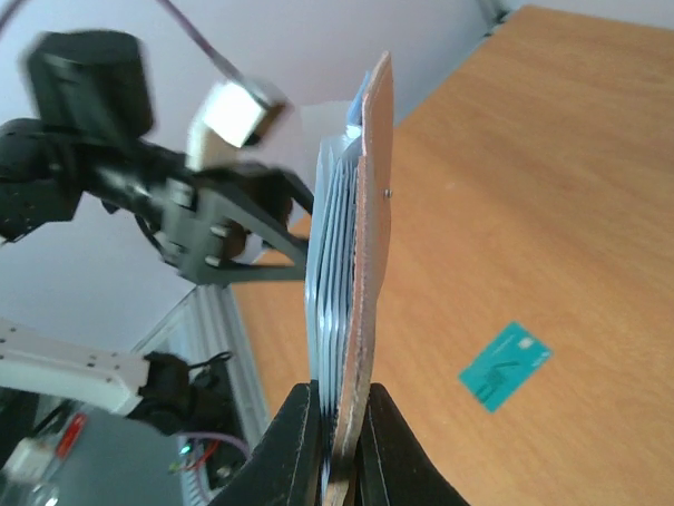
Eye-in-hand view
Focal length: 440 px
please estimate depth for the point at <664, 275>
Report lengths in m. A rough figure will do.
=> 0.40 m
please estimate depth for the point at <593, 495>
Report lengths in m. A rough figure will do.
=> 0.35 m
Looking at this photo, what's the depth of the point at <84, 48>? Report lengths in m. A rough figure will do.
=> 0.27 m
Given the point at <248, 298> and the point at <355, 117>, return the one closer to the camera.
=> the point at <355, 117>
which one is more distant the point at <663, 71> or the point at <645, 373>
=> the point at <663, 71>
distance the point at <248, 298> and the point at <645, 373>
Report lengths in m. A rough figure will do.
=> 0.58 m
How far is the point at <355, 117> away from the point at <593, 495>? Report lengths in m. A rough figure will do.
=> 0.38 m
